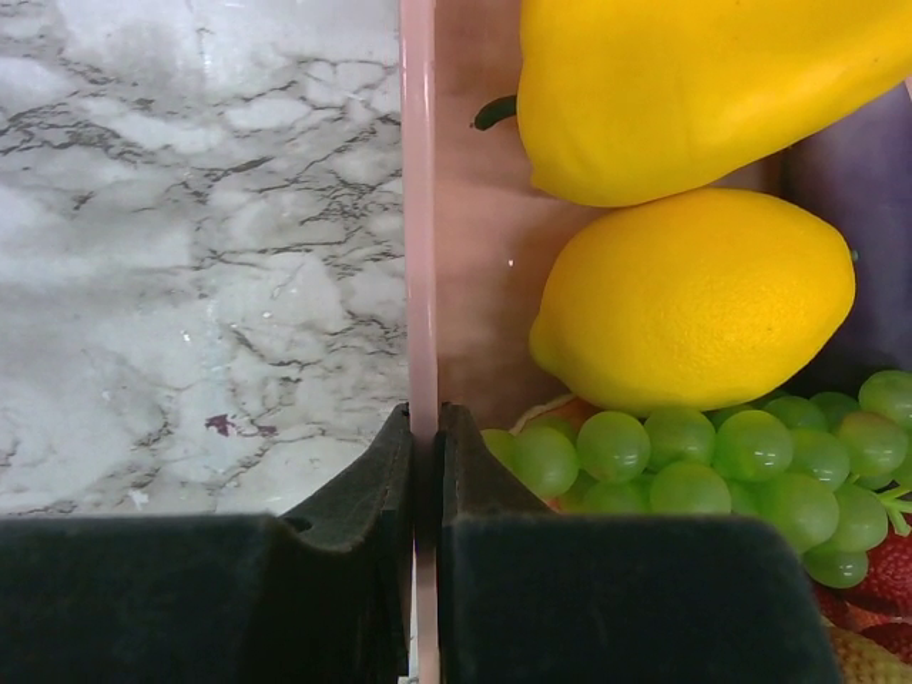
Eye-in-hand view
gripper has to go left to reach the yellow pepper at (647, 99)? Write 1 for yes and 0 for no.
0

Relative to where the hand is now, is the lemon at (698, 298) left or right?
right

Along the viewing direction, how far away is the yellow pepper at (647, 99)? I need it in centimetres. Just the number.
11.0

